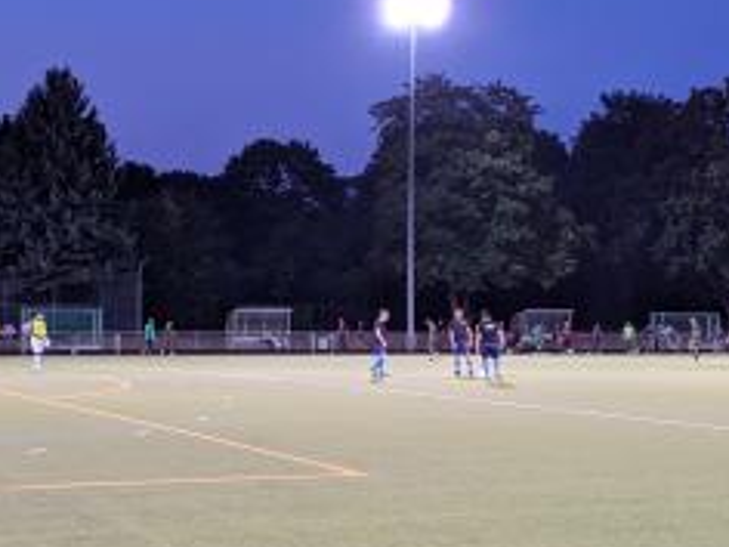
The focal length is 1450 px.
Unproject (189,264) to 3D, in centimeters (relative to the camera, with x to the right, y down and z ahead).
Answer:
(-913, -48, 7564)

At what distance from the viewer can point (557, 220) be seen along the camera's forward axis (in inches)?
2934

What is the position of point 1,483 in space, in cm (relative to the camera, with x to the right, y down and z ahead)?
(-330, 192, 1297)

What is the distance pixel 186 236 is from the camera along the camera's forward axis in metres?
76.3

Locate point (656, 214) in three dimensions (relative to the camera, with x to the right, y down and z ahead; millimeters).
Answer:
(15817, -3214, 82249)

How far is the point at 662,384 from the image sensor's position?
35.0 meters

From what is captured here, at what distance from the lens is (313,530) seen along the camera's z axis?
1062 cm

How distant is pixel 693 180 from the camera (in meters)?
79.5

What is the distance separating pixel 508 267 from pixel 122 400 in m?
47.7

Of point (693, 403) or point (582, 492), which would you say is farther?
point (693, 403)

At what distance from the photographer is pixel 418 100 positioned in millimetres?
74101

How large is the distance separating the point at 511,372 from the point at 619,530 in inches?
1234

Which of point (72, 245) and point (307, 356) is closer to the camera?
point (307, 356)

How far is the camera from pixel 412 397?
1126 inches

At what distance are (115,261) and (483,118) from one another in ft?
65.3

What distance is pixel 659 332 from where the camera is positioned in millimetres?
69807

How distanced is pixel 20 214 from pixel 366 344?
17.4 metres

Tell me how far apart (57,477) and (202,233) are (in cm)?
6576

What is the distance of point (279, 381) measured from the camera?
35.0 m

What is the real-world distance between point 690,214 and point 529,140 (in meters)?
10.7

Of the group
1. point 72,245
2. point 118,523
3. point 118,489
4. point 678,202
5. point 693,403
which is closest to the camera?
point 118,523

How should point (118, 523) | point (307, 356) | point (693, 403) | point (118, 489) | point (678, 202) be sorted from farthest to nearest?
point (678, 202), point (307, 356), point (693, 403), point (118, 489), point (118, 523)

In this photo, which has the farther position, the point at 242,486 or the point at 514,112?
the point at 514,112
